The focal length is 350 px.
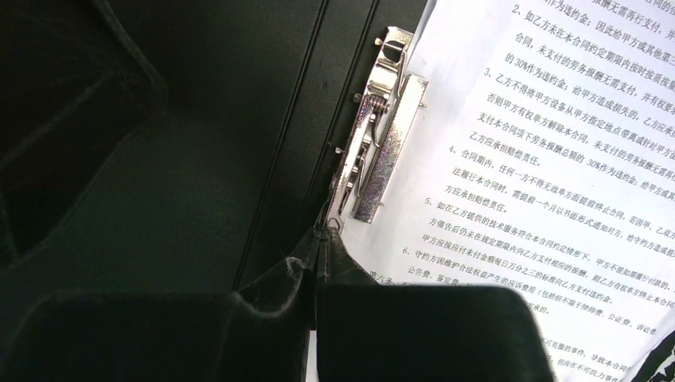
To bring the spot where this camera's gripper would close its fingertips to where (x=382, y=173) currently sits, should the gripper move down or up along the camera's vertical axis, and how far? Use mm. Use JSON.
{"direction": "up", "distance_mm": 27}

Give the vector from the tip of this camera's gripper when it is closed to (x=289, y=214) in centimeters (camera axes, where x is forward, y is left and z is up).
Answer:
(1.3, 1.5, 0.8)

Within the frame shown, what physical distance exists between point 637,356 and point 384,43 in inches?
9.02

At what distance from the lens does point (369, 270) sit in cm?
16.9

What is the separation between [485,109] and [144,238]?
0.550ft

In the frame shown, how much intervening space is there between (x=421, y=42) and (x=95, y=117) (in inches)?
4.76

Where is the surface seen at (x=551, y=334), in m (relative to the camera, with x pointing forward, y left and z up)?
(0.193, -0.121, -0.079)

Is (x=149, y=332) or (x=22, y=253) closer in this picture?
(x=149, y=332)

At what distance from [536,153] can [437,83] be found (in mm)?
60

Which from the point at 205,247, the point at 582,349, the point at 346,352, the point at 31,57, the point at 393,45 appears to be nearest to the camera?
the point at 346,352

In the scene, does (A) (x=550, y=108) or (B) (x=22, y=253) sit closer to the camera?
(B) (x=22, y=253)

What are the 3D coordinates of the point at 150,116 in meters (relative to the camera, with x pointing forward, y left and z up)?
(0.113, 0.062, 0.026)

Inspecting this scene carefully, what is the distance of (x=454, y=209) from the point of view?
0.17 metres

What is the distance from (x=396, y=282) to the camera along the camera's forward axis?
17.1cm

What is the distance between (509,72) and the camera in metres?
0.15

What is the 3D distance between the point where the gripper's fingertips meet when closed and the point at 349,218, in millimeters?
18

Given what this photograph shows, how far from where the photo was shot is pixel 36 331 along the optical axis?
0.100ft

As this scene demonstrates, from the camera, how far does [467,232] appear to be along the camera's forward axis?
0.17 metres

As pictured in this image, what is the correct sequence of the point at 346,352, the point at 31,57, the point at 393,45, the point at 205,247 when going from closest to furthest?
the point at 346,352 < the point at 31,57 < the point at 393,45 < the point at 205,247

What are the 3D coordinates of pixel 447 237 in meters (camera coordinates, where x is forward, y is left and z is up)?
(0.170, -0.054, -0.021)

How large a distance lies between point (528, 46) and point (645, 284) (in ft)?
0.48

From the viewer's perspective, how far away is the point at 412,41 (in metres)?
0.14

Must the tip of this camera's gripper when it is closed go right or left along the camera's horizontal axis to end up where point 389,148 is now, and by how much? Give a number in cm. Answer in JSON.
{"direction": "right", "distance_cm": 3.1}

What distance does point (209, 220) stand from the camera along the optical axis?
0.16m

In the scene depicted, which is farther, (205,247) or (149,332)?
(205,247)

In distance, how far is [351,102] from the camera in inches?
5.91

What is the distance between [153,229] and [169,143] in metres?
0.04
